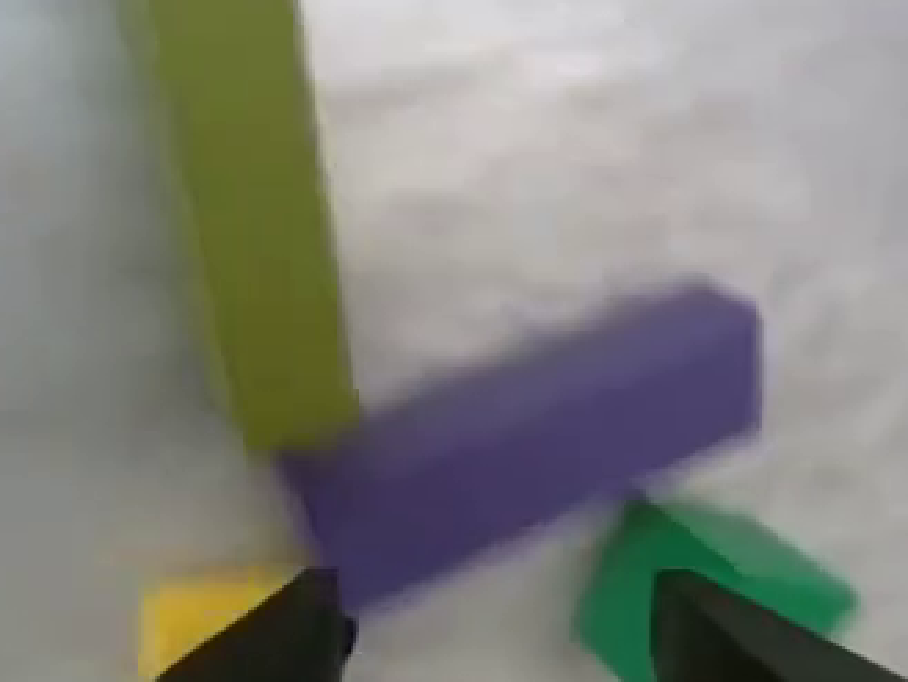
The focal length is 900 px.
<question>Please report the distance between the lens and the purple block.</question>
<answer>13.7 centimetres</answer>
<question>Would the purple block make it through a 4.4 centimetres-wide passage?</question>
<answer>yes</answer>
<question>How far off is the green cube seen at x=685, y=537 from the green bar seen at x=211, y=15?</question>
<answer>11.9 centimetres</answer>
<question>Find the distance between the green cube seen at x=685, y=537 and the camera.</question>
<answer>16.2 centimetres</answer>
